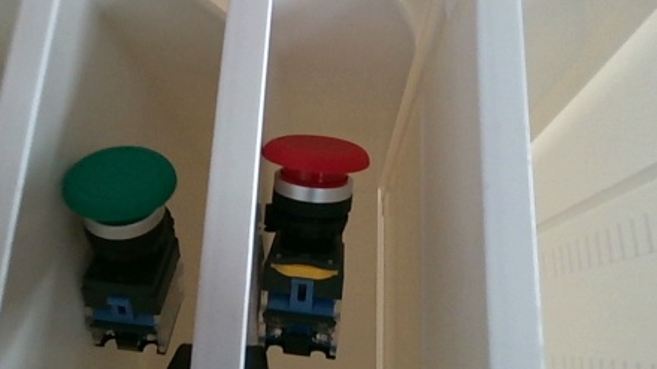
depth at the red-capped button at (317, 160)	201 mm
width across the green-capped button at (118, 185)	37 mm
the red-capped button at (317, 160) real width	18 mm
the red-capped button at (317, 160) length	34 mm
